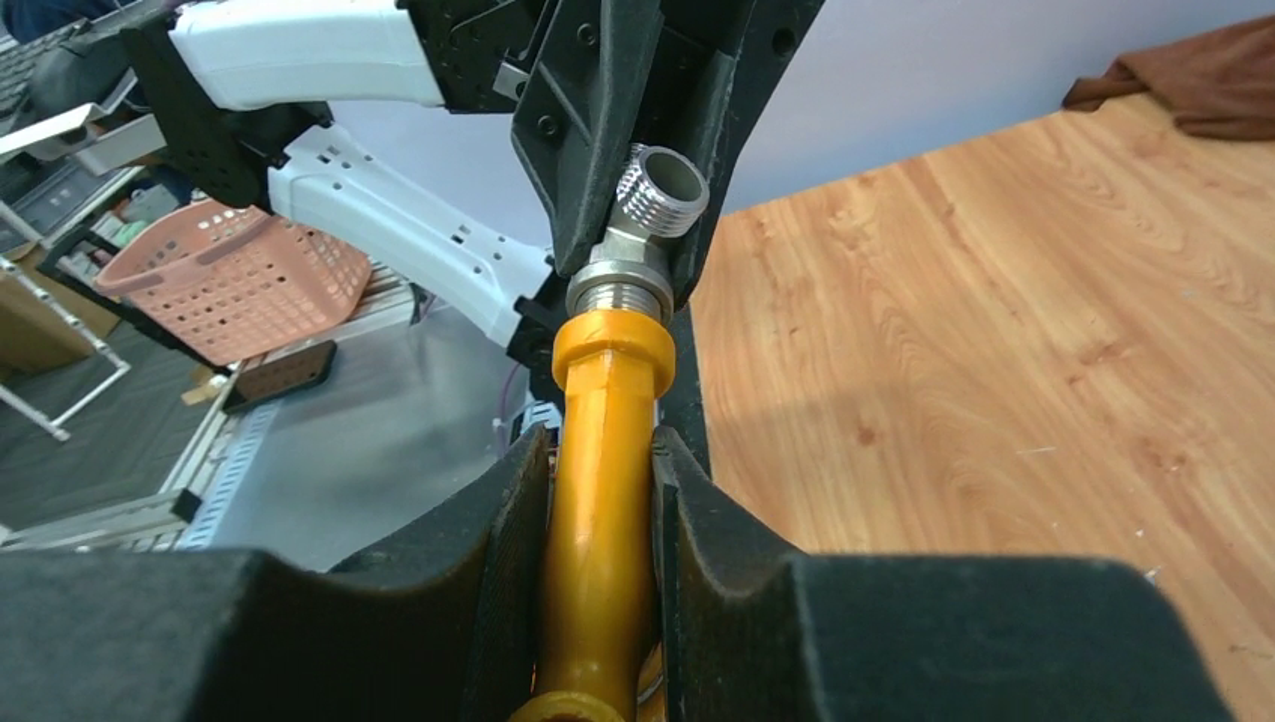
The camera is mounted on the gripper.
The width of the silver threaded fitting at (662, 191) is 0.8 in.
